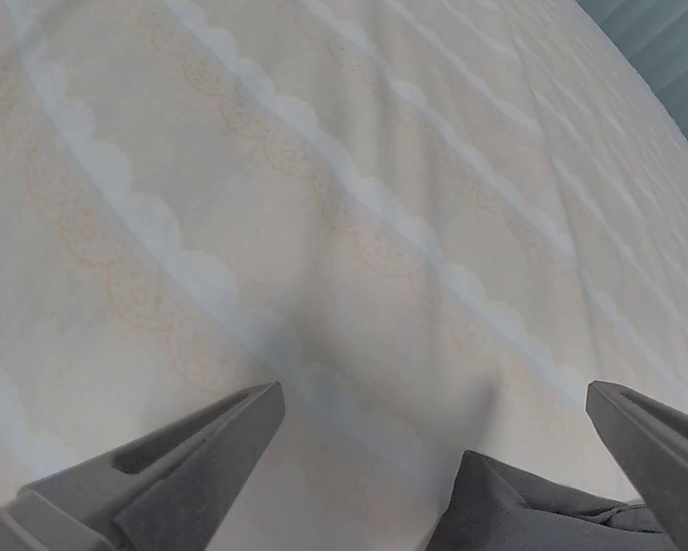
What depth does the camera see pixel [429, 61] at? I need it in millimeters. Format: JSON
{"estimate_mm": 196}
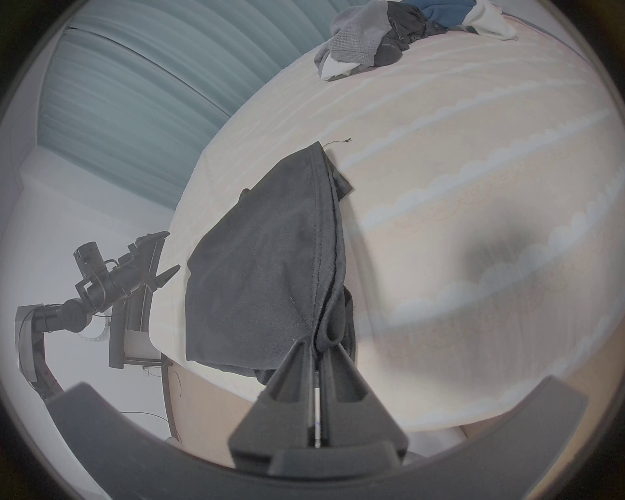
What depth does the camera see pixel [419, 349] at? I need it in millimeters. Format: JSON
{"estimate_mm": 83}
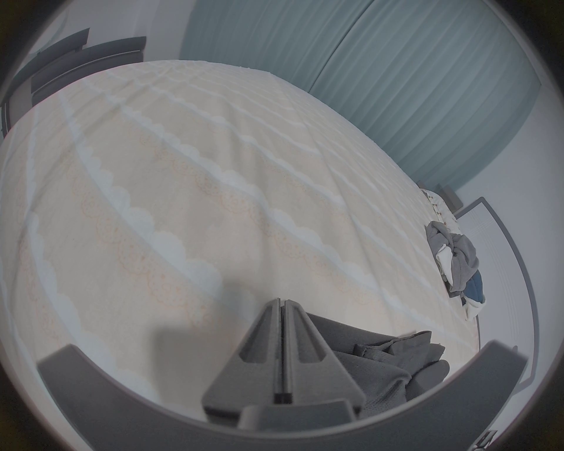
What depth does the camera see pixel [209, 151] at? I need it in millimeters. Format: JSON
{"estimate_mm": 135}
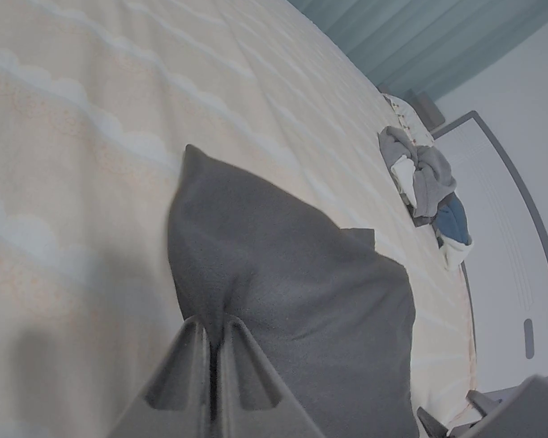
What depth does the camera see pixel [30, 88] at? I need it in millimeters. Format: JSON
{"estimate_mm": 69}
